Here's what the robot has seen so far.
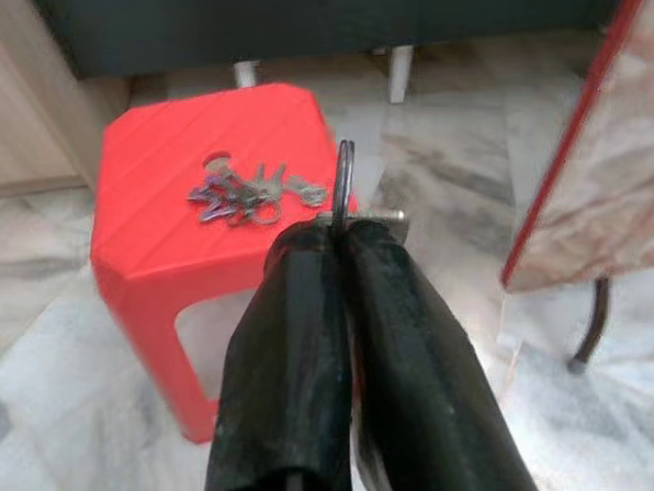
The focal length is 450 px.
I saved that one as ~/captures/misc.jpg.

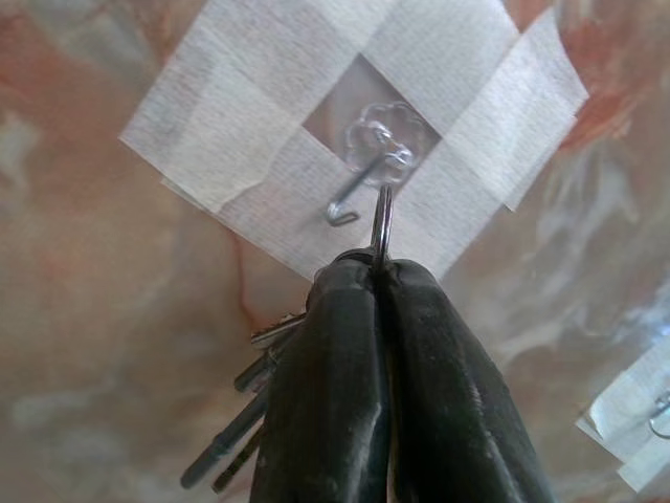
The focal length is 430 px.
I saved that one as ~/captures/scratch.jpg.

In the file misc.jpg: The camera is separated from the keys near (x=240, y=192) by 43.3 centimeters.
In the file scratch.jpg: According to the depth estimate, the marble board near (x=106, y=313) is 11.5 centimeters from the camera.
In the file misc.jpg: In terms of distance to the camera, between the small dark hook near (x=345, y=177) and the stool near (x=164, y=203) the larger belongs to the stool.
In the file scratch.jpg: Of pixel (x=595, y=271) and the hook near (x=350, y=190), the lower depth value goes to the hook near (x=350, y=190).
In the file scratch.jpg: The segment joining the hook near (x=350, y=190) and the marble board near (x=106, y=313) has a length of 7.6 centimeters.
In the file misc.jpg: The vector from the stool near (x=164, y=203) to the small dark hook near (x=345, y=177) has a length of 38.5 centimeters.
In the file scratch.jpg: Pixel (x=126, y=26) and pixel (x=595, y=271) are 17.3 centimeters apart.
